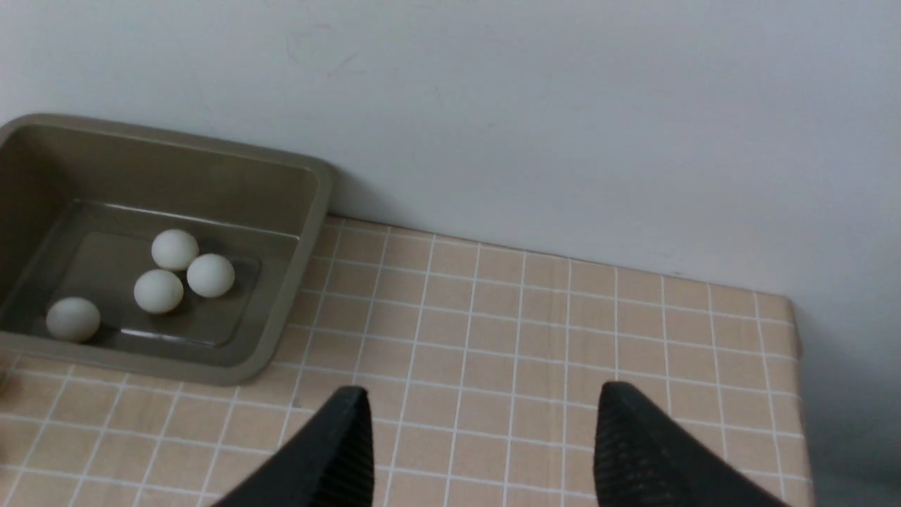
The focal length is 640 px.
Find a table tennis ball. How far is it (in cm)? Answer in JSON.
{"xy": [211, 270], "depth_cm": 57.4}
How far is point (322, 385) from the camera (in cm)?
56.3
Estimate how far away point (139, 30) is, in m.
0.499
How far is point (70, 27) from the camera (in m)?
0.508
